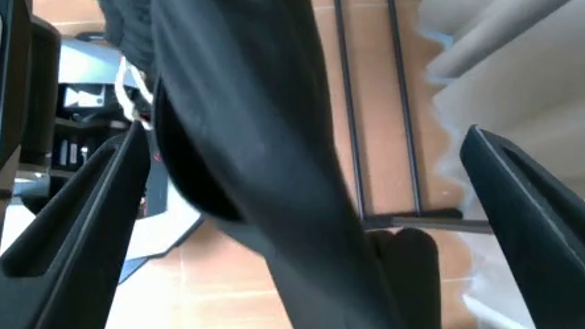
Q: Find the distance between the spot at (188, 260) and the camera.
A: 120.0 cm.
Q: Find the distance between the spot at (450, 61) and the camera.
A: 122.9 cm.
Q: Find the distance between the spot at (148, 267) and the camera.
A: 118.8 cm.
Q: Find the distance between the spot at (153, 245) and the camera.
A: 93.5 cm.
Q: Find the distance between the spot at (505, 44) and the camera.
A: 103.3 cm.
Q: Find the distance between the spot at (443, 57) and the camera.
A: 126.3 cm.
